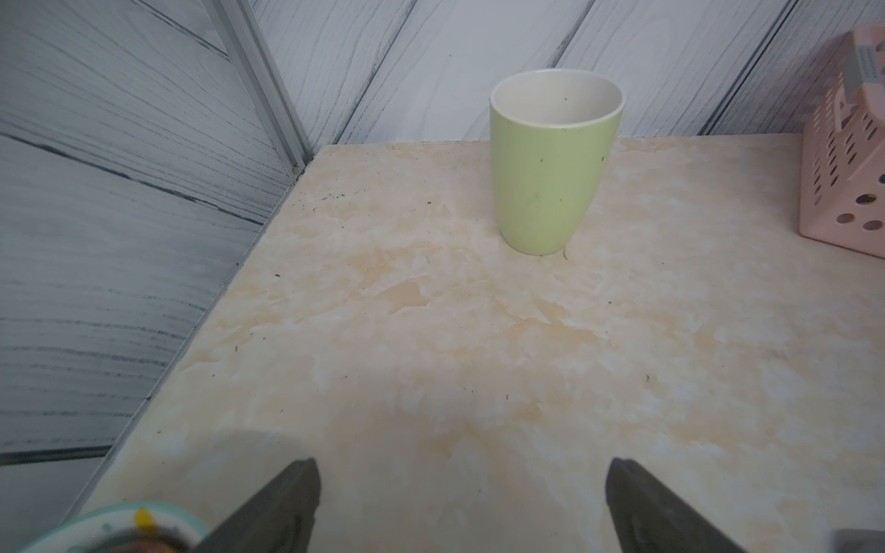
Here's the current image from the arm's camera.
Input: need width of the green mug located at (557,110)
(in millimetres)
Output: Just about 67 millimetres.
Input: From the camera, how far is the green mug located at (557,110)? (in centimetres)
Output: Somewhere near 21.5 centimetres.
